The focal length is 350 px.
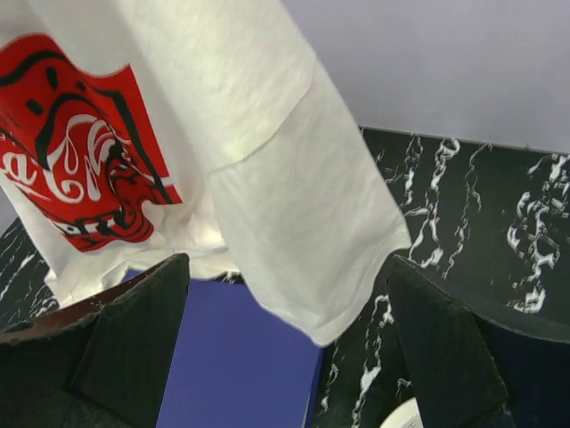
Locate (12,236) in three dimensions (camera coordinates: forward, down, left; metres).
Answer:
(0.657, 0.036, 0.527)

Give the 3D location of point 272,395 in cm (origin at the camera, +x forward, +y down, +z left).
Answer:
(34.8, 17.8, 1.7)

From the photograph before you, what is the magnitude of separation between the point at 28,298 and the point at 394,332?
22.50 inches

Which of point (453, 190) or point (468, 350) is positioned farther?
point (453, 190)

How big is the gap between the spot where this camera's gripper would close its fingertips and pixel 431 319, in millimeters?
66

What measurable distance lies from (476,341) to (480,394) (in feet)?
0.037

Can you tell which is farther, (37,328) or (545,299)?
(545,299)

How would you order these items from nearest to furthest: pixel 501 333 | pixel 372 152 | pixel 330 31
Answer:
pixel 501 333, pixel 330 31, pixel 372 152

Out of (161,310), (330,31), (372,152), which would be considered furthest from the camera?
(372,152)

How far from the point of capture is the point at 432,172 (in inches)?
18.87

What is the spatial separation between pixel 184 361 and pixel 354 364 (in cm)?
19.1

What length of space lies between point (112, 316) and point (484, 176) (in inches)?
18.96

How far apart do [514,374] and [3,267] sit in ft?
2.586

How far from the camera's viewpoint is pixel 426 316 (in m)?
0.105

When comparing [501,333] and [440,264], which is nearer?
[501,333]

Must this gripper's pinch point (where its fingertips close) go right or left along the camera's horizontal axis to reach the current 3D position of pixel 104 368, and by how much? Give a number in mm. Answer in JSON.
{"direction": "left", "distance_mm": 42}

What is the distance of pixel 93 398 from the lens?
0.078m

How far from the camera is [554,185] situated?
42.3cm

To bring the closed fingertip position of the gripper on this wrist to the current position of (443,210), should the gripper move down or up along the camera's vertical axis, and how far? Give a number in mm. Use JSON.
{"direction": "up", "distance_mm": 28}

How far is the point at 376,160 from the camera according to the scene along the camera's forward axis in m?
0.516

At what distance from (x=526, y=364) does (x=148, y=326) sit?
0.098 meters

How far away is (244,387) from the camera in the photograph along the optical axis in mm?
359

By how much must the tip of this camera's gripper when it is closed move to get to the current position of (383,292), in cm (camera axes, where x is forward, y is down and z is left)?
(26.5, 7.0, -11.5)

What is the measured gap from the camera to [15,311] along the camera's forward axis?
55.8 centimetres

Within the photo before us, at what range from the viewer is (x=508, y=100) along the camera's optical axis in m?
0.416

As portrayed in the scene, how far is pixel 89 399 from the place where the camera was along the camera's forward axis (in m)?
0.076

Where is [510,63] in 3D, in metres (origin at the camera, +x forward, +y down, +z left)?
(0.378, -0.169, -0.244)
